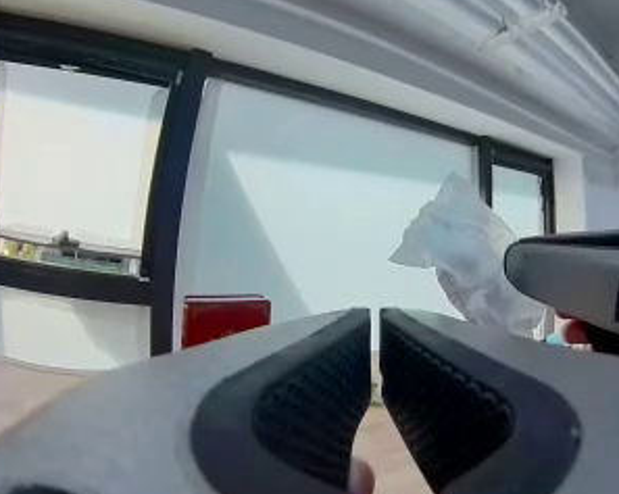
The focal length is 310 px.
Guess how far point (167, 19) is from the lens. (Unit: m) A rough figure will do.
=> 0.83 m
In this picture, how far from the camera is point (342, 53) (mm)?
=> 989 mm
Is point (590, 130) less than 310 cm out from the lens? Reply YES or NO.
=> YES
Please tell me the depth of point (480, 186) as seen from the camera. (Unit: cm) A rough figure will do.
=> 168 cm
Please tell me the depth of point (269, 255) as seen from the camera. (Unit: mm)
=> 1322 mm
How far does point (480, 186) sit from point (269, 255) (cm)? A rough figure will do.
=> 129 cm
